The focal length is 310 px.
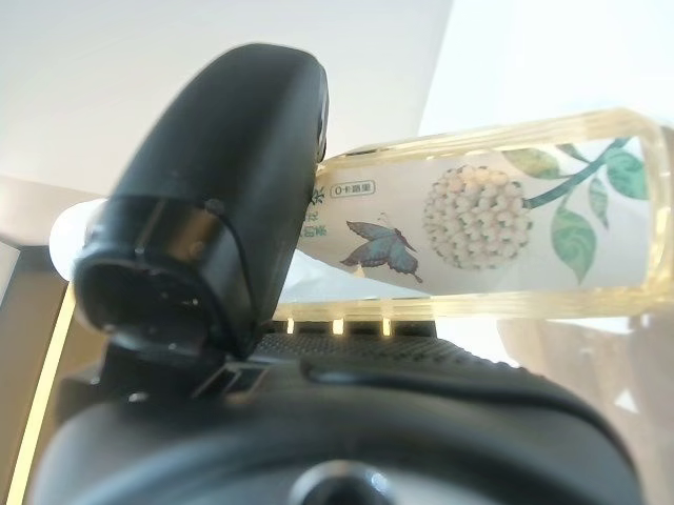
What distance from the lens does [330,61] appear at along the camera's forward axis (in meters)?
0.285

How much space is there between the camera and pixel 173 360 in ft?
0.185

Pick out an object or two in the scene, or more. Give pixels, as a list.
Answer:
- bottle (494, 225)
